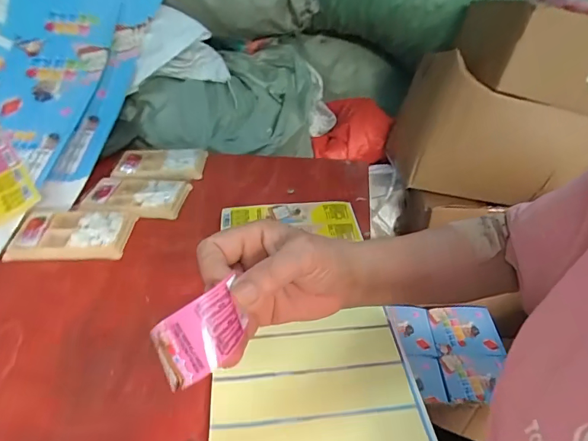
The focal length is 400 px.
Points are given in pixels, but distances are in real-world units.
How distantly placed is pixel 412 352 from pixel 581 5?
78.7 cm

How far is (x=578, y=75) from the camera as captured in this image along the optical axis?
2.621ft

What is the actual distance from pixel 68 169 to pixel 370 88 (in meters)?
0.98

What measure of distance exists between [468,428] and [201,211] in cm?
55.5

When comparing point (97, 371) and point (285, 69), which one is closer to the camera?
point (97, 371)

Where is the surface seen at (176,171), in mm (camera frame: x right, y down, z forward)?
(-174, -73, 600)

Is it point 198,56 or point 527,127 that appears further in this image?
point 527,127

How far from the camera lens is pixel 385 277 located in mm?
309

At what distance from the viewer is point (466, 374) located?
90.1 centimetres

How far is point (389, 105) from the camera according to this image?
4.221 ft

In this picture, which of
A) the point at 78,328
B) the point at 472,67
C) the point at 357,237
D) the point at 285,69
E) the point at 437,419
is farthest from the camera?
the point at 285,69

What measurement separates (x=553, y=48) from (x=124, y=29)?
0.78 meters

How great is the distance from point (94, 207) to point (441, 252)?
0.43 m

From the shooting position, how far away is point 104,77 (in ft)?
2.04

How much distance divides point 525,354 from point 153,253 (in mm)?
389

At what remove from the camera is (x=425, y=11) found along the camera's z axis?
3.341 feet

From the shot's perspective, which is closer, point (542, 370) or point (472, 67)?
point (542, 370)

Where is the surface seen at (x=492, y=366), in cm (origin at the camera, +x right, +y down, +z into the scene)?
(45.2, 33.2, 91.2)

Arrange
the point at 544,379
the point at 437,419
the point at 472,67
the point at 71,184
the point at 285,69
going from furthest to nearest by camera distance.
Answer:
the point at 285,69 → the point at 472,67 → the point at 437,419 → the point at 71,184 → the point at 544,379

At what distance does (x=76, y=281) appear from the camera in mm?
446

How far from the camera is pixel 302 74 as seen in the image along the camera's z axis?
0.91m

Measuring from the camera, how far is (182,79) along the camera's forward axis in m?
0.71

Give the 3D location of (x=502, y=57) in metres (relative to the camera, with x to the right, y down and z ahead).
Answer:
(0.405, -0.317, 0.777)
